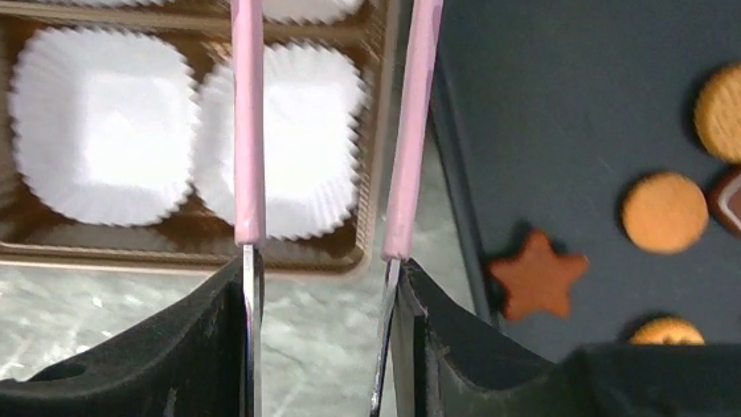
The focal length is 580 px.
If you push the brown star sideways from its right side, as seen from the camera, does it move toward the gripper or away from the gripper?
=> Toward the gripper
To get the brown star out of the picture by the shortest sideways route, do I slide it right or left?
=> Right
